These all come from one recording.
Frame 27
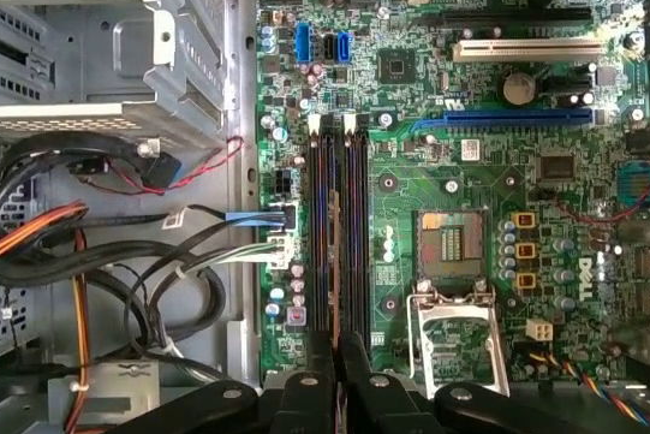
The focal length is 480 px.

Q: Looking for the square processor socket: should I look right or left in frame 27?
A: right
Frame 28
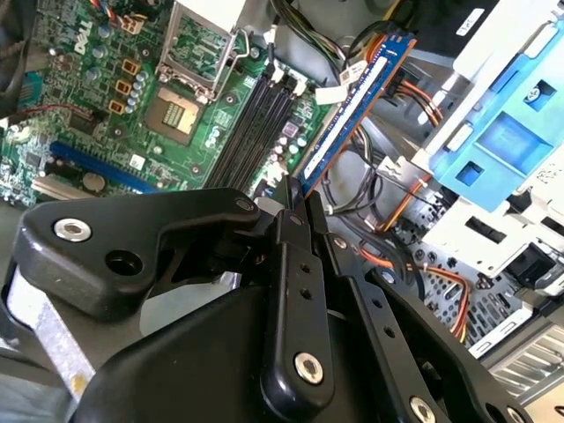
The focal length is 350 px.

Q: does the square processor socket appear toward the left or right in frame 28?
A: left
